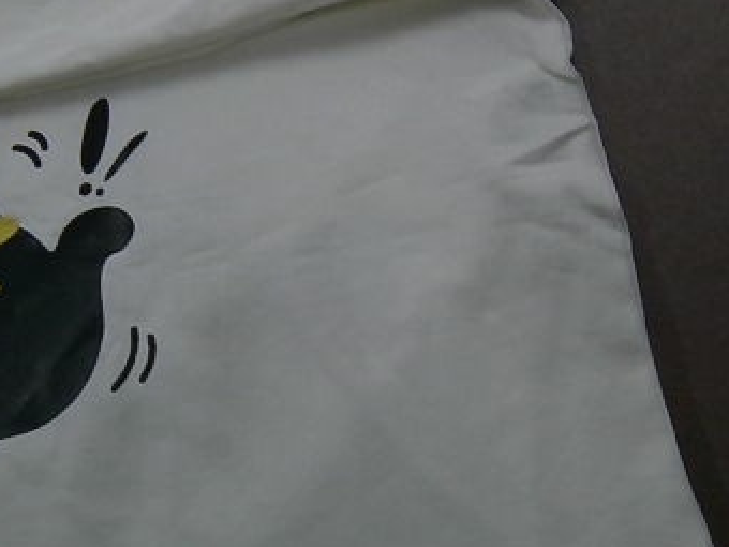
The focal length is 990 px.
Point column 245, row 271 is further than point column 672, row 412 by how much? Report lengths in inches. 1.6 inches
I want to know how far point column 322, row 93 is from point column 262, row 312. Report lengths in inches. 3.0 inches
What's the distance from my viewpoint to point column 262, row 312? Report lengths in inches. 12.2 inches
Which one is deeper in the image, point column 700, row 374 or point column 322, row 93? point column 322, row 93
